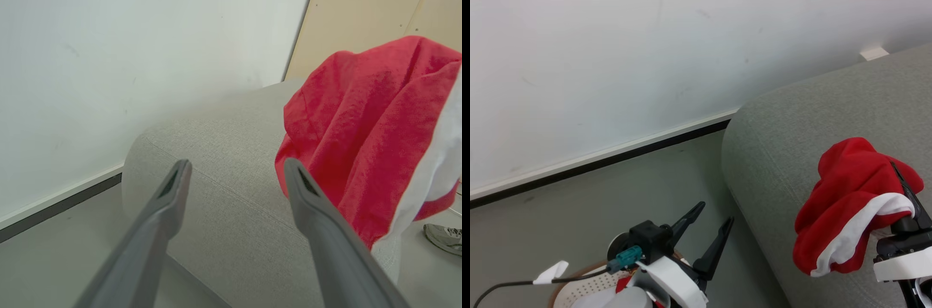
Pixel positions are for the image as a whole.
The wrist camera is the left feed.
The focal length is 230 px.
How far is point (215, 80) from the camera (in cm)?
100.7
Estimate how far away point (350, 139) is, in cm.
20.2
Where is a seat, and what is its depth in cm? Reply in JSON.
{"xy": [213, 147], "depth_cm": 45.6}
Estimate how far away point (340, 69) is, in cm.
22.7
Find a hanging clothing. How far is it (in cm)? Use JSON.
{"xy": [365, 124], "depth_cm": 19.7}
